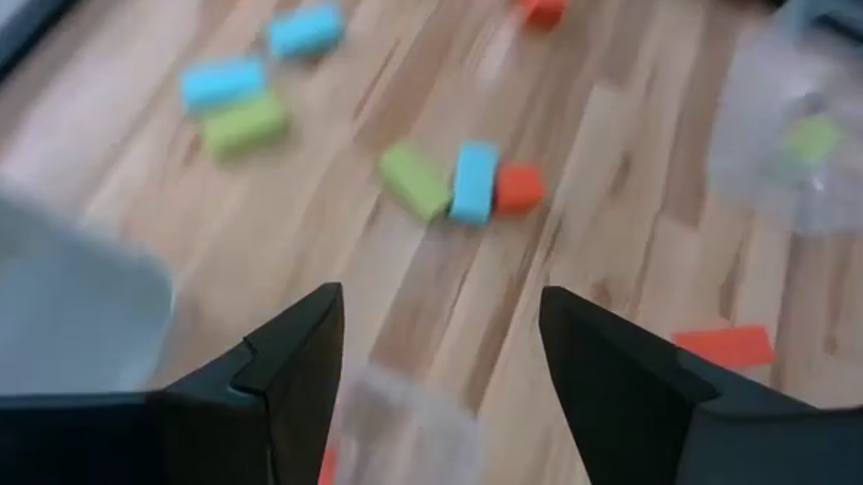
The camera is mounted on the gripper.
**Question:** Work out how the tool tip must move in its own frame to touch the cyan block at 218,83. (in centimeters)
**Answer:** Shift 15.9 cm left, 3.7 cm up and 27.2 cm forward.

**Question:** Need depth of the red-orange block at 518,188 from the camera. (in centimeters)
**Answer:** Approximately 35.9 cm.

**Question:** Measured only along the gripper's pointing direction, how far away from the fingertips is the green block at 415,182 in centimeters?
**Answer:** 25.4 cm ahead.

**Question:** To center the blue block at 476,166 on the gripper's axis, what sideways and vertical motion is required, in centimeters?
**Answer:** The sideways and vertical offset from the gripper's axis to the blue block at 476,166 is 3.9 cm right and 2.6 cm down.

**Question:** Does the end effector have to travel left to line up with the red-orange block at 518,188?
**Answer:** No

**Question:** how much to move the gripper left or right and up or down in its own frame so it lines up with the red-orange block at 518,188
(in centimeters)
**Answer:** To center the red-orange block at 518,188 on the tool axis, the gripper moves 6.9 cm right and 3.9 cm down.

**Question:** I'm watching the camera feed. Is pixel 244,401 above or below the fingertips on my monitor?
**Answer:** Pixel 244,401 appears below the fingertips in the image.

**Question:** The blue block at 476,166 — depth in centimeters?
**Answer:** About 37.4 cm from the camera.

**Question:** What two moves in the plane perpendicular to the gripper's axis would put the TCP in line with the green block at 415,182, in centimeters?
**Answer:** The in-plane displacement from the gripper axis to the green block at 415,182 amounts to 1.0 cm left and 3.5 cm down.

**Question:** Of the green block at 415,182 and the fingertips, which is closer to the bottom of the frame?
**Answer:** The fingertips are nearer the bottom of the frame than the green block at 415,182.

